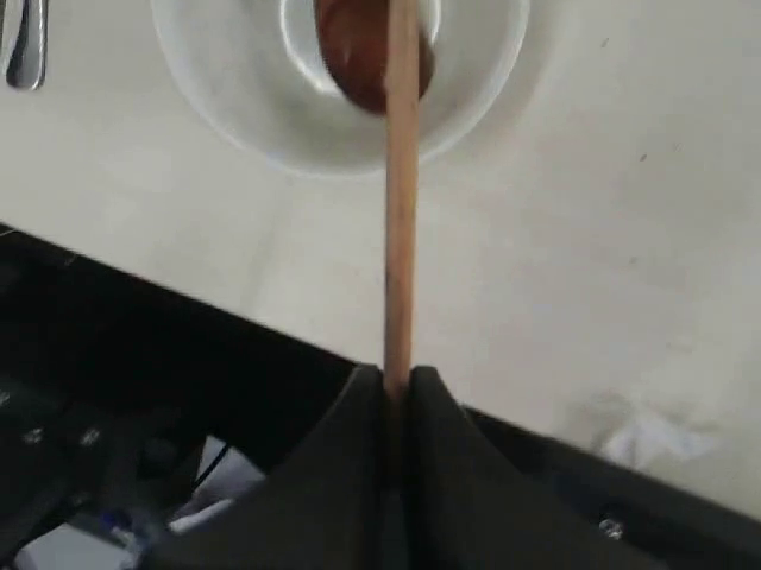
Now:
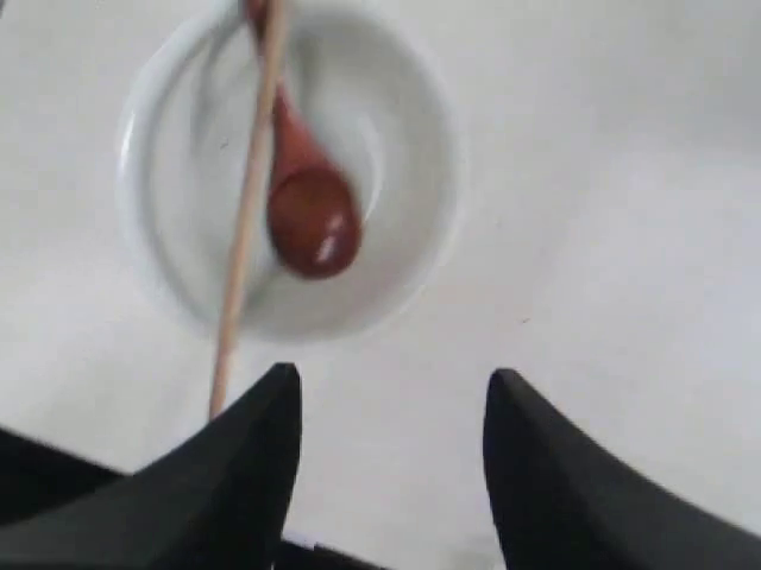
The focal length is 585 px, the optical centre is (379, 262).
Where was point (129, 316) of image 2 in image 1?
[214, 167]
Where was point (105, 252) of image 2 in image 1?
[186, 101]
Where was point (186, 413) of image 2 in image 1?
[275, 265]
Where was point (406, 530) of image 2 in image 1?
[503, 393]
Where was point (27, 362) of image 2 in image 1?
[132, 215]
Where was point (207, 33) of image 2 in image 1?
out of view
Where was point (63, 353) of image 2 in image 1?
[161, 205]
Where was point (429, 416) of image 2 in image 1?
[526, 271]
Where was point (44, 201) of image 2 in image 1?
[127, 51]
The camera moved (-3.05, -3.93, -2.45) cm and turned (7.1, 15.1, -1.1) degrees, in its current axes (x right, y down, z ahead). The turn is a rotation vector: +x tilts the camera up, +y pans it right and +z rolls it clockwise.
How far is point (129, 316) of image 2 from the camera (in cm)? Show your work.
Same point in image 1: (214, 167)
Lens distortion: small
With the camera's turn undone = (214, 167) rotated by (-7.1, -15.1, 1.1) degrees = (35, 229)
Disparity in x = 35 - 129 = -94 px
Pixels from centre = 35 - 379 = -344 px
Depth = (focal length · move right - pixels from centre · move ahead) / disparity = (585 · (-3.05) - (-344) · (-2.45)) / (-94) = (-1784.25 - 842.8) / (-94) = -2627.05 / (-94) = 27.9 cm
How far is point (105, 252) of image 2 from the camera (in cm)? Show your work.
Same point in image 1: (186, 101)
Lens distortion: small
With the camera's turn undone = (186, 101) rotated by (-7.1, -15.1, 1.1) degrees = (6, 156)
Disparity in x = 6 - 105 = -99 px
Pixels from centre = 6 - 379 = -373 px
Depth = (focal length · move right - pixels from centre · move ahead) / disparity = (585 · (-3.05) - (-373) · (-2.45)) / (-99) = (-1784.25 - 913.85) / (-99) = -2698.1 / (-99) = 27.3 cm
